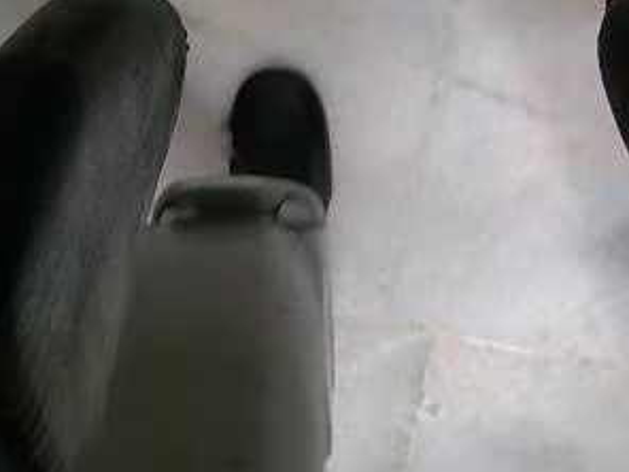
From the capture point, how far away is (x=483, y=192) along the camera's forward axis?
630 millimetres

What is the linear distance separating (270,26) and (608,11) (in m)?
0.524

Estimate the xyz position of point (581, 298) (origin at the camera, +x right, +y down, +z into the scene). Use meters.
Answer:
(0.203, 0.047, 0.648)

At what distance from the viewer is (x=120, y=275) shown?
0.276 feet

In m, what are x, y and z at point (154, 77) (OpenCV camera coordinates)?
(-0.017, -0.017, 0.092)

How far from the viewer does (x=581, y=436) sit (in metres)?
0.674

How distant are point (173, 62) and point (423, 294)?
1.840ft

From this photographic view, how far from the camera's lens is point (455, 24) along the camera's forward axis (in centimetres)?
60.1

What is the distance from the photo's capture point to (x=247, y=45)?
605mm

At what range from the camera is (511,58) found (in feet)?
1.987

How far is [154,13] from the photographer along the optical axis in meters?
0.094

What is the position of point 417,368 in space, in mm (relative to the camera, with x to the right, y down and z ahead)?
(79, 99, 662)

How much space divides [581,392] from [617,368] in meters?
0.033

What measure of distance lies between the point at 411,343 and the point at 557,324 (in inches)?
4.44

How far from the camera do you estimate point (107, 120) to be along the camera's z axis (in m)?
0.076

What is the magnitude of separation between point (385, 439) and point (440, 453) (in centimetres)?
4.5

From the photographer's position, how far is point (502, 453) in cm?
67.8

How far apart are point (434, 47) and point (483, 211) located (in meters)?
0.127
